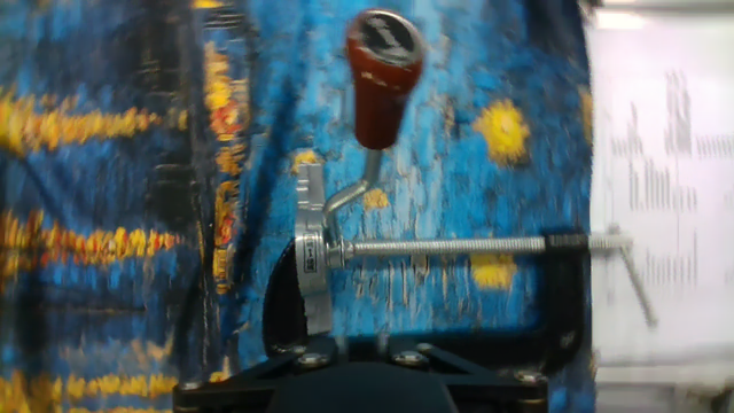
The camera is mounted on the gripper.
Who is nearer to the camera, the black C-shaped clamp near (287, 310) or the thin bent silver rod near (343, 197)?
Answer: The thin bent silver rod, I think.
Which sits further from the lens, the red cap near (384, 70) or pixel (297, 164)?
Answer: I'd go with pixel (297, 164).
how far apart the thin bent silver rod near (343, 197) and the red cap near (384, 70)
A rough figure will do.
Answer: ~5 inches
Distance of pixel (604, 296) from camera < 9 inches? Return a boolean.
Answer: false
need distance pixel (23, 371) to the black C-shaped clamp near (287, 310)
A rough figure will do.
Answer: 9 inches or so.
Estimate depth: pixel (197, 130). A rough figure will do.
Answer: Estimated at 19 inches.
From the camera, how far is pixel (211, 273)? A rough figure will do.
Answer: I'd estimate 18 inches.
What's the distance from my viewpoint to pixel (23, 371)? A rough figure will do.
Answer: 18 inches or so.
